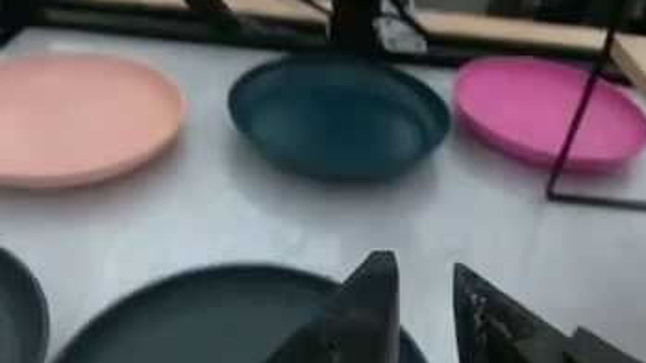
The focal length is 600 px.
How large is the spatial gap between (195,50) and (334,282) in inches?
14.95

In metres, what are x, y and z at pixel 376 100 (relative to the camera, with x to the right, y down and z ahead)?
(0.054, -0.080, 0.592)

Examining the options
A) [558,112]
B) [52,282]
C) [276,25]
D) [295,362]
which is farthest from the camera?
[276,25]

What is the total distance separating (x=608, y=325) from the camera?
0.386m

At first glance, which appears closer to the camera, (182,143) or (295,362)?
(295,362)

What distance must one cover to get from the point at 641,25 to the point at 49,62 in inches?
110.22

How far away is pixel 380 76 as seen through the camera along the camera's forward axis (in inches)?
23.82

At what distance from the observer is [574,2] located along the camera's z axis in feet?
8.632

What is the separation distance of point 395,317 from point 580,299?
1.202 ft

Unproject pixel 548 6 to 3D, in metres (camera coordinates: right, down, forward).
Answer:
(1.033, -0.799, 2.654)

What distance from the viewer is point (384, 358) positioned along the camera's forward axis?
70 mm

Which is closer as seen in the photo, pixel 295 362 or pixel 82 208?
pixel 295 362

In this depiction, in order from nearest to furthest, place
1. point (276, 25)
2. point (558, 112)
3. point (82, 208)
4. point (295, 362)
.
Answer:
point (295, 362)
point (82, 208)
point (558, 112)
point (276, 25)

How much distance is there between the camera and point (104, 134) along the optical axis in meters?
0.503

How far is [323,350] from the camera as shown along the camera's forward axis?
69mm

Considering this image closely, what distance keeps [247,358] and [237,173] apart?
18.2 cm

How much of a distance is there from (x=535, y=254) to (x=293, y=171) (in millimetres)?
200

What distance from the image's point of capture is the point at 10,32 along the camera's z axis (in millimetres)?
641

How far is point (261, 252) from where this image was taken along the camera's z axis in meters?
0.416

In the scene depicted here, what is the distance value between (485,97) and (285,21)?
0.254 m

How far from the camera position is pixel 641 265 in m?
0.435

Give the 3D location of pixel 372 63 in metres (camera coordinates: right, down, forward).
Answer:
(0.053, -0.122, 0.617)
